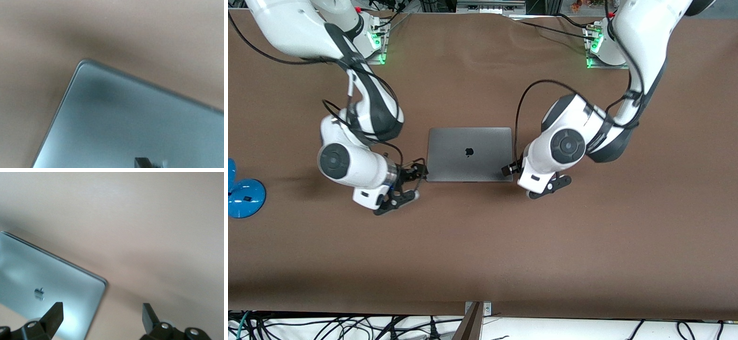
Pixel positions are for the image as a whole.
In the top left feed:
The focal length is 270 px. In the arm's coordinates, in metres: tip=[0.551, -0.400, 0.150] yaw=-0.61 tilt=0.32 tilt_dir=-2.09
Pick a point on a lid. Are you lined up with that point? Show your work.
Lid: at (154, 148)
Where the gripper would land: (58, 61)
Offset right in the image ≈ 0.119 m
Offset up in the image ≈ -0.124 m
Image right, in the arm's axes = (cos(yaw), sin(yaw)) = (cos(-0.61), sin(-0.61)) = (0.820, -0.573)
Image up, in the arm's axes = (-sin(yaw), cos(yaw)) = (0.573, 0.820)
Move = offset right × image right + offset up × image up = 0.119 × (0.820, -0.573) + (-0.124) × (0.573, 0.820) = (0.027, -0.170) m
New position = tip + move = (0.551, -0.400) + (0.027, -0.170) = (0.578, -0.570) m
Length of the move = √(0.027² + (-0.170)²) = 0.172 m
Lined up (within 0.02 m)? 0.172 ≥ 0.02, so no
